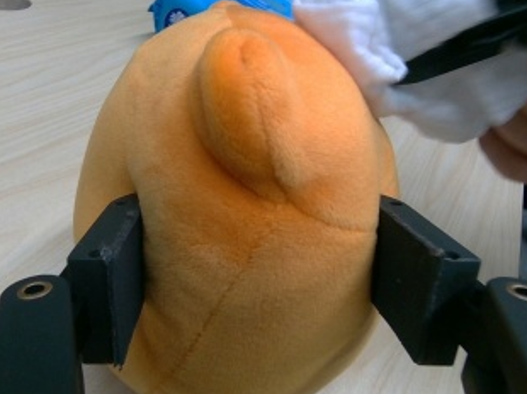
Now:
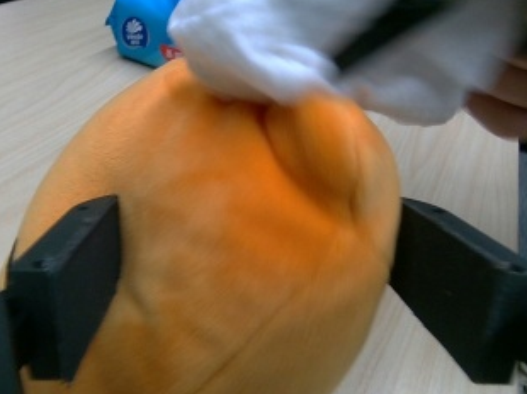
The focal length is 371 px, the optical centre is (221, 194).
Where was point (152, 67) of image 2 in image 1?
hidden
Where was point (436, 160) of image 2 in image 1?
[448, 196]
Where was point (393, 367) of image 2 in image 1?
[402, 382]
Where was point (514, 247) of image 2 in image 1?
hidden
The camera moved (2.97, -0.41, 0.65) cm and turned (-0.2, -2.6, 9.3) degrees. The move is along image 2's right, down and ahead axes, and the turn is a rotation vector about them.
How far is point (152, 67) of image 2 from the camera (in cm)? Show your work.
In image 1: hidden, so can't triangulate
Depth ≈ 36.2 cm
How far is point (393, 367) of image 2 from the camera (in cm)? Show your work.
In image 1: (402, 382)
Lens distortion: small
Corrected for the turn = (402, 382) rotated by (0.2, 2.6, -9.3) degrees = (452, 351)
Shift in x = 452 - 393 = 59 px
Pixels from centre = 452 - 221 = 231 px
Depth = (focal length * move right - pixels from centre * move ahead) / shift = (371 * 2.97 - 231 * 0.65) / 59 = (1101.87 - 150.15) / 59 = 951.72 / 59 = 16.1 cm
